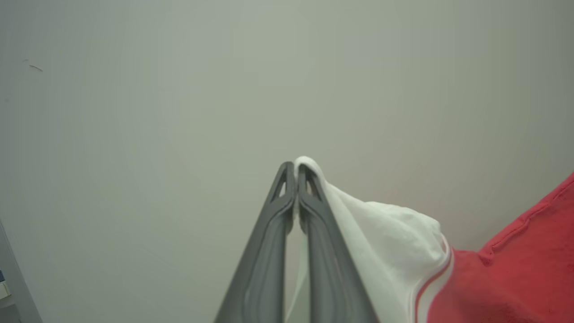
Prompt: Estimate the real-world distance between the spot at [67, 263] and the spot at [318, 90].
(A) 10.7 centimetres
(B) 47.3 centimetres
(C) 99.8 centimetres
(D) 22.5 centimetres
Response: B

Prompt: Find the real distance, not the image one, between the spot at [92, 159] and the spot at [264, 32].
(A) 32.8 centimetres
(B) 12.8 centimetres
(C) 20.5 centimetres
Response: A

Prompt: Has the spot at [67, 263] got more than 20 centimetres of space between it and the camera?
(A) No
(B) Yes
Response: B

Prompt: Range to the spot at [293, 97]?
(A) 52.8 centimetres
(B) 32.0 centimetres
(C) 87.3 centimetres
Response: B

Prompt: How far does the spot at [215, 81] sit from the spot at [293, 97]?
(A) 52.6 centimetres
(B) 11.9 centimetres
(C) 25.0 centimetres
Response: B

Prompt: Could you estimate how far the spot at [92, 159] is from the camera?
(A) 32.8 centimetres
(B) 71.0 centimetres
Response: A

